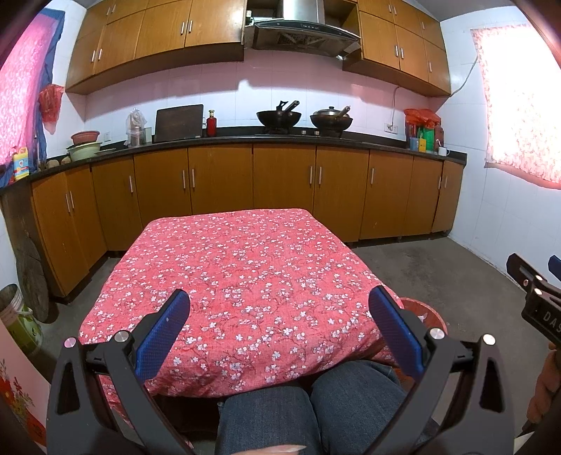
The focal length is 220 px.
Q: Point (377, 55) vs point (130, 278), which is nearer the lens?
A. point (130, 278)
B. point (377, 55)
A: A
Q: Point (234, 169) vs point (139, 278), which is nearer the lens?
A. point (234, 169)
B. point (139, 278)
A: B
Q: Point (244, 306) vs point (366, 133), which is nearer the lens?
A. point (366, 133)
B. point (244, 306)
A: B
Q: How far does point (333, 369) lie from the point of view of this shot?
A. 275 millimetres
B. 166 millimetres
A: A
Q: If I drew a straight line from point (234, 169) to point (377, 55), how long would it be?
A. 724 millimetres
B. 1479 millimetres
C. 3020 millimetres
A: B
